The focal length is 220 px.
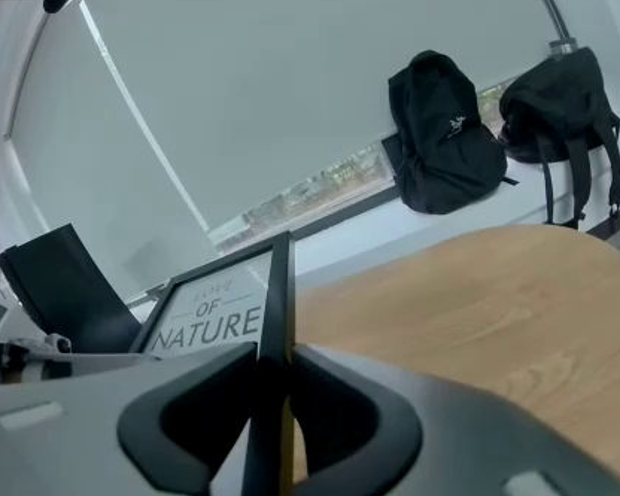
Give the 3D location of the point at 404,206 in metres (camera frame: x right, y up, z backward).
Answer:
(0.339, 0.144, -0.783)

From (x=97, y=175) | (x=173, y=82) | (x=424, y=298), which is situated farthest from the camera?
(x=97, y=175)

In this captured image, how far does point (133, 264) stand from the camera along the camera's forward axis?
113.1 centimetres

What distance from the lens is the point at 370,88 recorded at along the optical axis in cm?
63.4

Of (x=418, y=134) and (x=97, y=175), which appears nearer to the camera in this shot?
(x=418, y=134)

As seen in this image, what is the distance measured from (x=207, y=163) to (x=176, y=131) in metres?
0.196

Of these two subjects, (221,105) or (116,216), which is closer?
(221,105)

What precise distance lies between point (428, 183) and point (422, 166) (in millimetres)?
52

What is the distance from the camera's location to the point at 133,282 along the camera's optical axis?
47.62 inches

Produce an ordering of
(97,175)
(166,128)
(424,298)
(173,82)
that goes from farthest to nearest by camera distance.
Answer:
(97,175)
(166,128)
(173,82)
(424,298)

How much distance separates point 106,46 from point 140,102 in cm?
39.8

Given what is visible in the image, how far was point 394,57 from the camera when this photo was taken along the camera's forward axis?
57.5 centimetres

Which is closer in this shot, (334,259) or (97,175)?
(334,259)

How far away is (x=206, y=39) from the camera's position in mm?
571

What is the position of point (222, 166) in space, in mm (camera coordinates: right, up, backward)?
(-337, 323, -806)

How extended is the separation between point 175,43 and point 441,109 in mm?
961

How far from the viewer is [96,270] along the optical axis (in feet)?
2.438

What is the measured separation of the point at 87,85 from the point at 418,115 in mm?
1491

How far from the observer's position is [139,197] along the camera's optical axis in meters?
0.910

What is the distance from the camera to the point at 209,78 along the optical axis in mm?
644

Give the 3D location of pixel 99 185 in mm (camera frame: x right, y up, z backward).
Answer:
(-1165, 338, -902)

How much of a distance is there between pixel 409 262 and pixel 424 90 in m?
0.459

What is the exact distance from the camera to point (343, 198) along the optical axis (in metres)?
0.971
